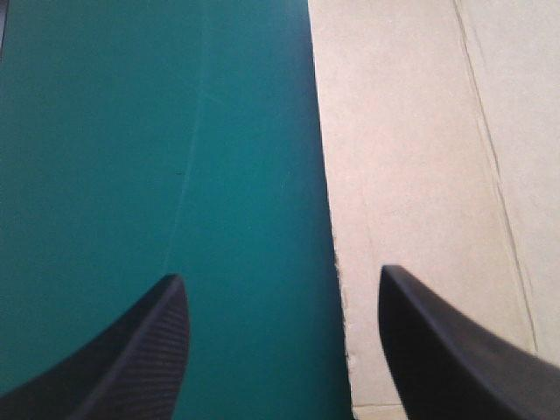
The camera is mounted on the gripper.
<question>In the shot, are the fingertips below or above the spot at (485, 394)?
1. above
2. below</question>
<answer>1.</answer>
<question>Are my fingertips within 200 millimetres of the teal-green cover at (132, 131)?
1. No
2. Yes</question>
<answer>1.</answer>
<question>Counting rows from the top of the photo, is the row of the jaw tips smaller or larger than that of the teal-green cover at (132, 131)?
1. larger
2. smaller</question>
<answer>1.</answer>
